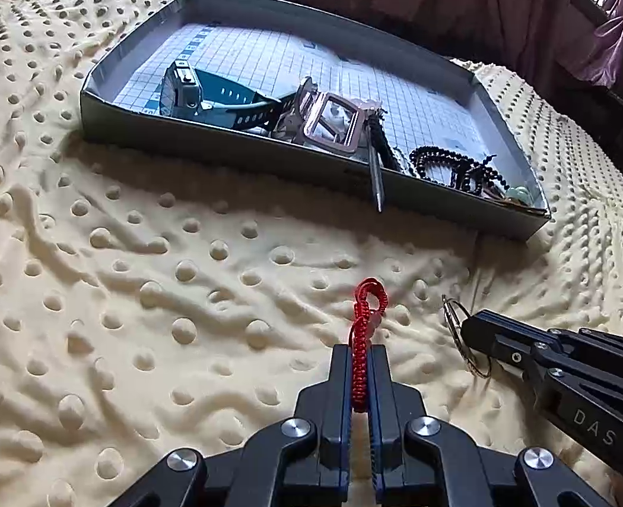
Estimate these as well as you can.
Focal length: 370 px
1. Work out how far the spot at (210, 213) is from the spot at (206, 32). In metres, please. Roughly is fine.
0.23 metres
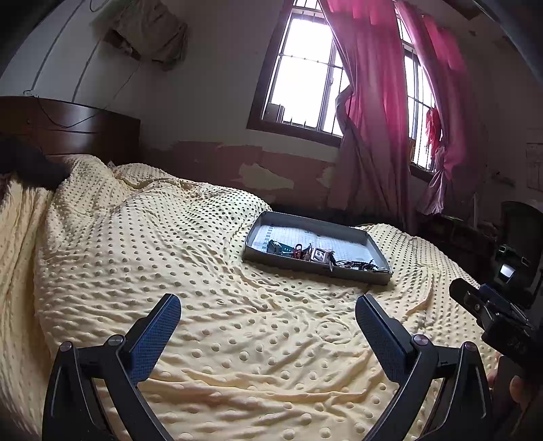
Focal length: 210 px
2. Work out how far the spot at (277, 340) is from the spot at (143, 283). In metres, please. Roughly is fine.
0.18 metres
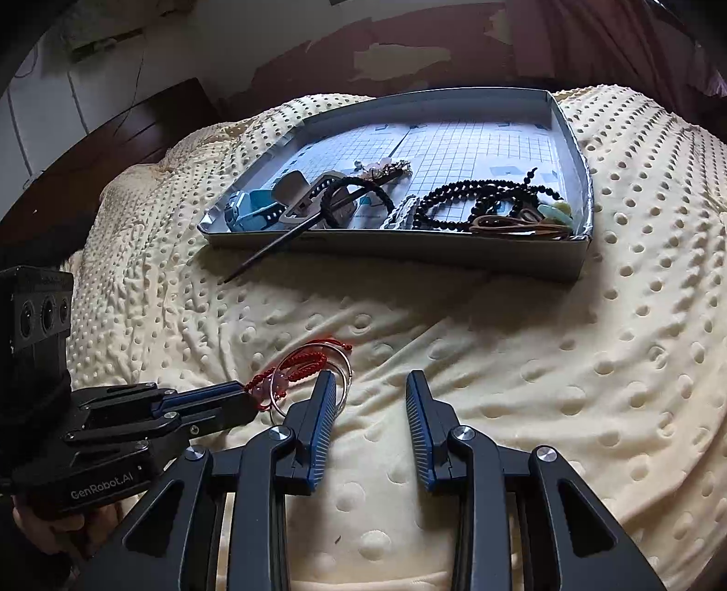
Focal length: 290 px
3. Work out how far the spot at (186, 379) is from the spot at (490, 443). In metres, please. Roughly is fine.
0.18 metres
